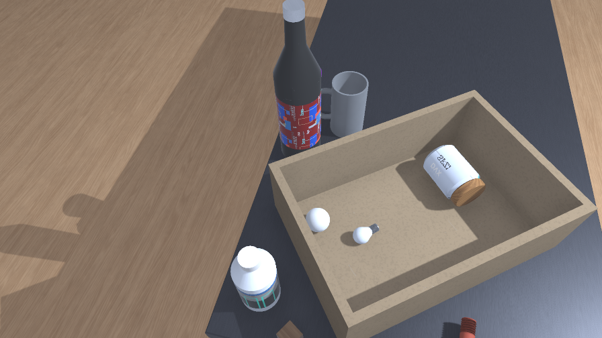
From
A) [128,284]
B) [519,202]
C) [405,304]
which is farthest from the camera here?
[128,284]

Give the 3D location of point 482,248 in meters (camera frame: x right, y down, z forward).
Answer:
(0.290, 0.127, 0.630)

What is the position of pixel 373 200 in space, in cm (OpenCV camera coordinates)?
(12.7, 5.6, 68.9)

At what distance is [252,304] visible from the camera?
0.559 m

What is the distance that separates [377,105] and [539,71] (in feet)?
1.245

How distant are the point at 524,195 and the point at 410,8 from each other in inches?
24.35

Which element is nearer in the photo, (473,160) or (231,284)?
(231,284)

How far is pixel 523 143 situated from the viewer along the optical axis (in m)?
0.605

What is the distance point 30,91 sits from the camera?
2.058 metres

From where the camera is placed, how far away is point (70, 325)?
134.4 centimetres

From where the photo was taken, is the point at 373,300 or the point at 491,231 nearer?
the point at 373,300

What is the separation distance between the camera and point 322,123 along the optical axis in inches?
31.69

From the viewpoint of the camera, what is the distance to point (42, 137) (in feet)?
6.106

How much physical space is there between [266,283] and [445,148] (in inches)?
14.88

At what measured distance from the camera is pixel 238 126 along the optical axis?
186.4cm

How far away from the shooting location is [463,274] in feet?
1.625

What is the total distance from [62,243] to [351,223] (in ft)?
4.412

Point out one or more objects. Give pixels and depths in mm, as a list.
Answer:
- ball [318, 219]: 628 mm
- bottle [297, 85]: 595 mm
- bulb [364, 233]: 623 mm
- mug [346, 104]: 707 mm
